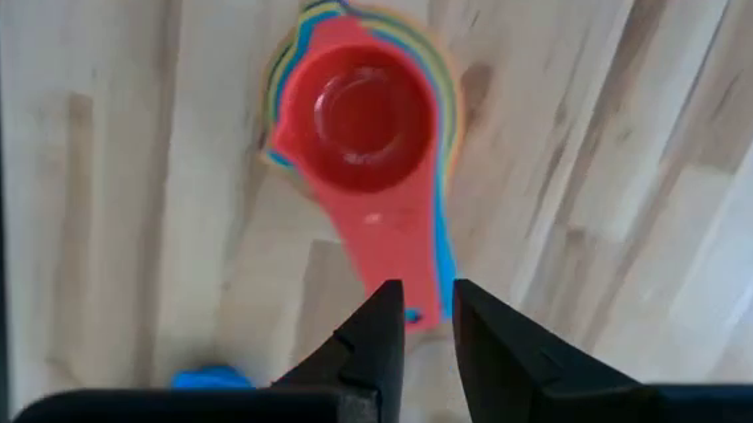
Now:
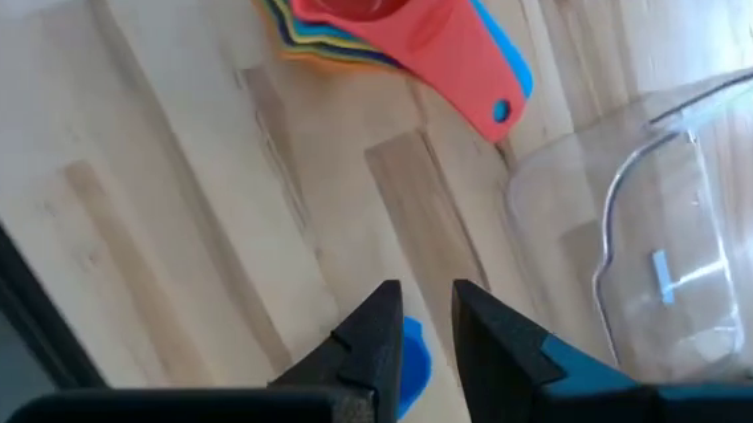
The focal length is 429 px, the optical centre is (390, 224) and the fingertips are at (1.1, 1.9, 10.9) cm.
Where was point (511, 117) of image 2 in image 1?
[417, 321]
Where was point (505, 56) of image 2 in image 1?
[438, 278]
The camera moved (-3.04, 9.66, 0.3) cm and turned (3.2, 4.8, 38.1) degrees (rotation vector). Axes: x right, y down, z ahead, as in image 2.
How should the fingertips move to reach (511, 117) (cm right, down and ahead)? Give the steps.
In image 1: (417, 321)
Lens distortion: small
With the camera's turn undone = (417, 321) rotated by (-3.2, -4.8, -38.1) degrees = (446, 318)
Parallax in y = 318 - 117 = 201 px
Pixels from centre = 318 - 224 = 94 px
Depth = (focal length × move down - pixels from centre × move ahead) / parallax = (429 × 9.66 - 94 × 0.3) / 201 = (4144.14 - 28.2) / 201 = 4115.94 / 201 = 20.5 cm
Right of the camera = (x - centre x) × depth / focal length = (511 - 390) × 20.5 / 429 = 5.8 cm
Down from the camera = (y - centre y) × depth / focal length = (117 - 224) × 20.5 / 429 = -5.1 cm
Offset = (right, down, depth) - fingertips = (5.8, -5.1, 20.5) - (1.1, 1.9, 10.9) = (4.7, -7.0, 9.6) cm
Between the fingers? no
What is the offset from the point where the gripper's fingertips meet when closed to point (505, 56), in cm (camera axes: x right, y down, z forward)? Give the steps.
In image 1: (438, 278)
Lens distortion: small
With the camera's turn undone = (438, 278) rotated by (-3.2, -4.8, -38.1) degrees = (435, 271)
Parallax in y = 271 - 56 = 215 px
Pixels from centre = 271 - 224 = 47 px
Depth = (focal length × move down - pixels from centre × move ahead) / parallax = (429 × 9.66 - 47 × 0.3) / 215 = (4144.14 - 14.1) / 215 = 4130.04 / 215 = 19.2 cm
Right of the camera = (x - centre x) × depth / focal length = (505 - 390) × 19.2 / 429 = 5.1 cm
Down from the camera = (y - centre y) × depth / focal length = (56 - 224) × 19.2 / 429 = -7.5 cm
Offset = (right, down, depth) - fingertips = (5.1, -7.5, 19.2) - (1.1, 1.9, 10.9) = (4.0, -9.4, 8.3) cm
Between the fingers? no
